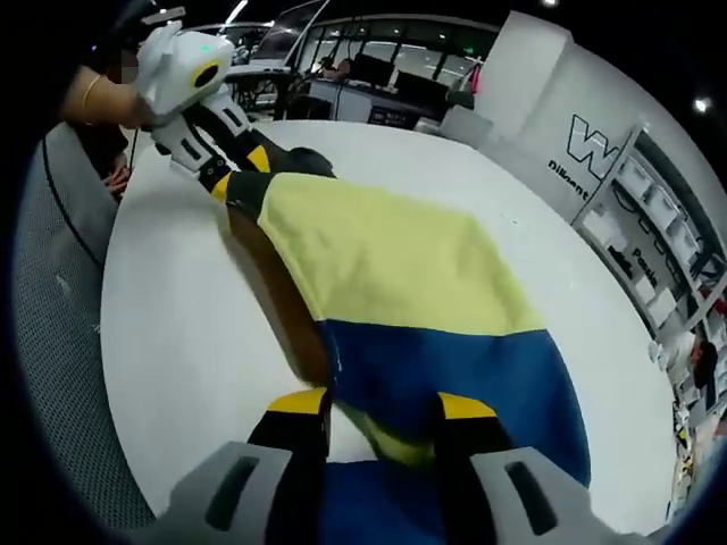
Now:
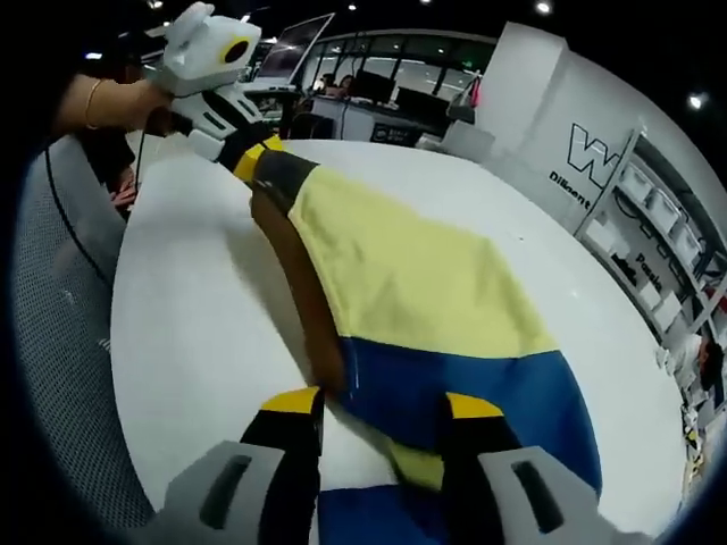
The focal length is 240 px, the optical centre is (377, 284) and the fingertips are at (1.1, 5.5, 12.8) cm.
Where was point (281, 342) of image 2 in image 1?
[270, 331]
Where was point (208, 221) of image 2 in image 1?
[199, 205]
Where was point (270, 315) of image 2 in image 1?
[259, 302]
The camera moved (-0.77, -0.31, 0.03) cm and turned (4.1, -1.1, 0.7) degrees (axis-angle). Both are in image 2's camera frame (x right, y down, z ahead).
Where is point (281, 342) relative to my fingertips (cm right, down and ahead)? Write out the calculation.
In image 1: (270, 331)
Lens distortion: too large to triangulate
Depth ~ 14.1 cm
Right of the camera ~ -6.1 cm
Down from the camera ~ 3.7 cm
From the fingertips = (right, down, depth) - fingertips = (-6.1, 3.7, 14.1) - (1.1, 5.5, 12.8) = (-7.2, -1.8, 1.3) cm
Would closing now pinch that exact spot? no
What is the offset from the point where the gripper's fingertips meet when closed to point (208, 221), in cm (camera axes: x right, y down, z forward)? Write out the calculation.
In image 1: (199, 205)
Lens distortion: too large to triangulate
Depth ~ 19.8 cm
Right of the camera ~ -17.5 cm
Down from the camera ~ -6.5 cm
From the fingertips = (right, down, depth) - fingertips = (-17.5, -6.5, 19.8) - (1.1, 5.5, 12.8) = (-18.6, -12.0, 7.0) cm
Would closing now pinch that exact spot? no
